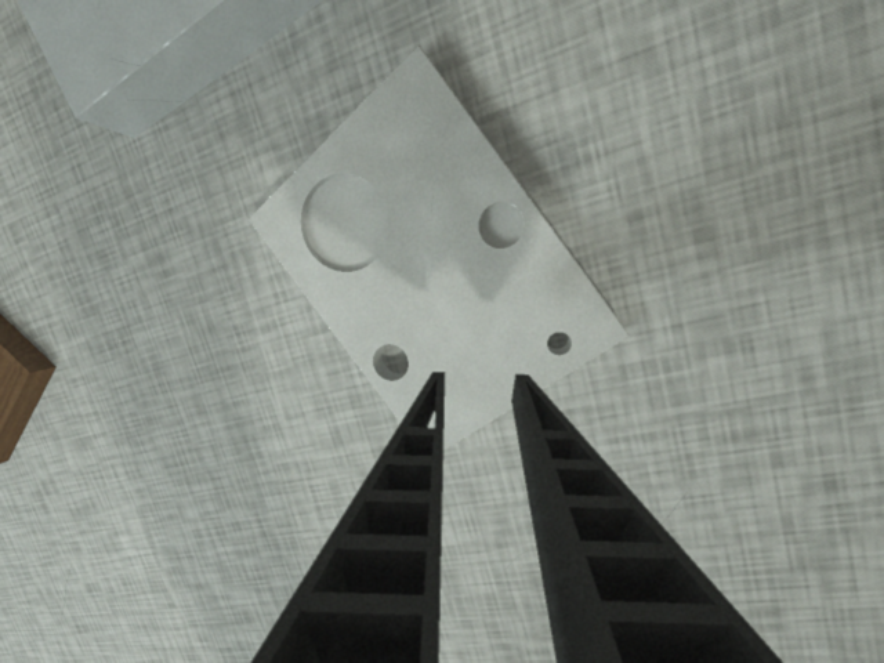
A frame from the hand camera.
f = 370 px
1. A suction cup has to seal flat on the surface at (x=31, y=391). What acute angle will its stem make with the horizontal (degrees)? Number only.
0
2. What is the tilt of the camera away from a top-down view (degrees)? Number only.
16
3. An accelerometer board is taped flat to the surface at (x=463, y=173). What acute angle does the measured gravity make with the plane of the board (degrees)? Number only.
90
